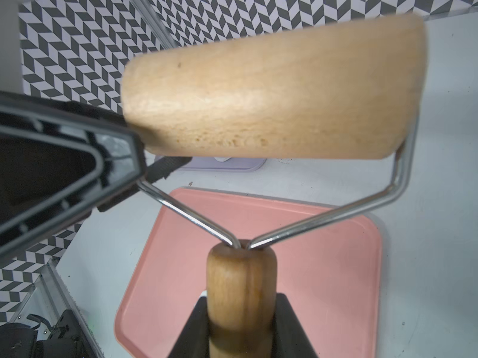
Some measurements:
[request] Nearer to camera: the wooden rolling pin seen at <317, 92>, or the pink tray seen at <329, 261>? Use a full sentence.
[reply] Of the wooden rolling pin seen at <317, 92> and the pink tray seen at <329, 261>, the shallower in depth is the wooden rolling pin.
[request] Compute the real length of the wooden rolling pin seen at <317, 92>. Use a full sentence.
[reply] The maximum extent of the wooden rolling pin seen at <317, 92> is roughly 9.0cm.
